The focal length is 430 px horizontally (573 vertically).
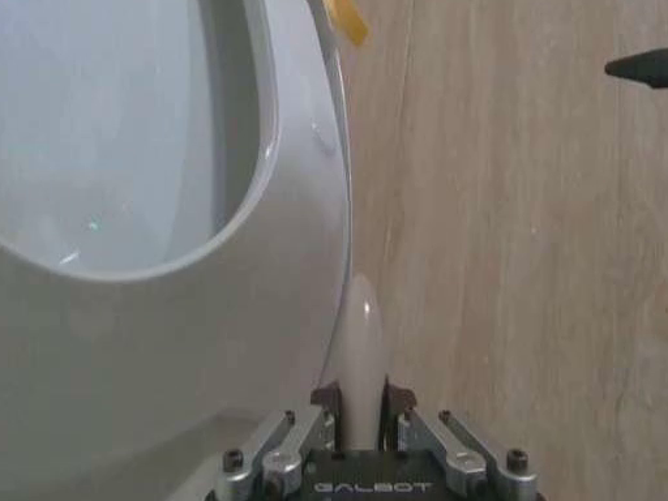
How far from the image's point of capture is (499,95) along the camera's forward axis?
63.2cm

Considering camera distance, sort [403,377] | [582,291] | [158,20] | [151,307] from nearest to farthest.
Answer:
1. [151,307]
2. [158,20]
3. [582,291]
4. [403,377]

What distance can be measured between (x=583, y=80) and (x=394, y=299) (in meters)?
0.347

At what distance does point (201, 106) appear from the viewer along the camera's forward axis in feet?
1.037

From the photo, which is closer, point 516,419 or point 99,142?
point 99,142

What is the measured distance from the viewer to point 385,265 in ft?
2.158

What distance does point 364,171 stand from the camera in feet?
2.362

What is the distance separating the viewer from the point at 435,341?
1.932 ft

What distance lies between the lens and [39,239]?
219 millimetres

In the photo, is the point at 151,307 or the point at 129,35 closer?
the point at 151,307

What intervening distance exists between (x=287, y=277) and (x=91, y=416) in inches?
4.61

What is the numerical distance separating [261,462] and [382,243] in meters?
0.554

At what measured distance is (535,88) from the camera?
23.87 inches

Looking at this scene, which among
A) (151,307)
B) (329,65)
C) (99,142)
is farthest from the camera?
(329,65)

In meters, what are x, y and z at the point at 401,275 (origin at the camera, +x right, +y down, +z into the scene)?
(0.102, 0.030, 0.641)

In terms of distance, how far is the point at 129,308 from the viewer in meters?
0.189

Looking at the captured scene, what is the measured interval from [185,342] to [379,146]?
55.2cm

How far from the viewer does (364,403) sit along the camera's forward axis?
17.5 centimetres

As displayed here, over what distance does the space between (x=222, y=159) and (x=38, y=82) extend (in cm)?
11.8

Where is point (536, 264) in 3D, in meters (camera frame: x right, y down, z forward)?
(0.266, 0.014, 0.545)

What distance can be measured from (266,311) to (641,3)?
608 mm

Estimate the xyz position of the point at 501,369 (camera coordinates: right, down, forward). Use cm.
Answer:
(21.7, 11.6, 53.6)

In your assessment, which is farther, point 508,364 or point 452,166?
point 452,166
